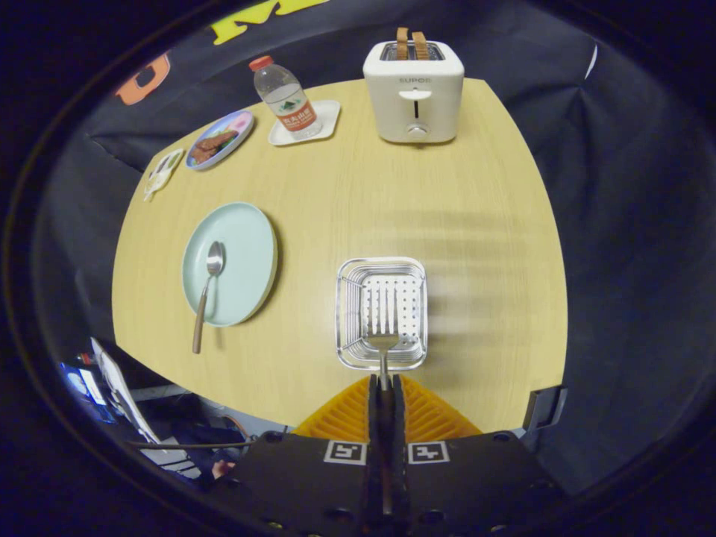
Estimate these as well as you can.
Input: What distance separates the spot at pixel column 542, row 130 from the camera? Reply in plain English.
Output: The distance from the camera to the spot at pixel column 542, row 130 is 0.479 m.
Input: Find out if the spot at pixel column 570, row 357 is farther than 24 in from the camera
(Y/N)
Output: N
